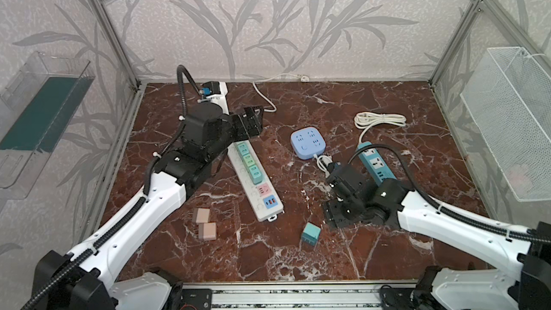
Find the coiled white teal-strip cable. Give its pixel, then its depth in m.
(364, 120), 1.099 m
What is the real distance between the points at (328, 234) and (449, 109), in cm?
71.7
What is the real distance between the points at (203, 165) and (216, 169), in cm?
11.9
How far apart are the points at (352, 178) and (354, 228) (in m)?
0.32
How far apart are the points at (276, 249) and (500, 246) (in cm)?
53.9
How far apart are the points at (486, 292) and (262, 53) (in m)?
0.94
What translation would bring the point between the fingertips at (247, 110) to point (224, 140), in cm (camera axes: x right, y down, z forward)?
-3.8, 6.2, -13.2
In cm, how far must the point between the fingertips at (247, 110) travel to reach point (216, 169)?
17.1
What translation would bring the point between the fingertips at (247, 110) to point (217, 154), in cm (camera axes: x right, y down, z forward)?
-4.9, 8.8, -14.9
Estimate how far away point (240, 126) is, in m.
0.69
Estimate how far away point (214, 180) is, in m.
0.97
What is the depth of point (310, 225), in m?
0.87
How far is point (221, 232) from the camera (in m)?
0.87
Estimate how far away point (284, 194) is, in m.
0.95
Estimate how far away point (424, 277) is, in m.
0.69
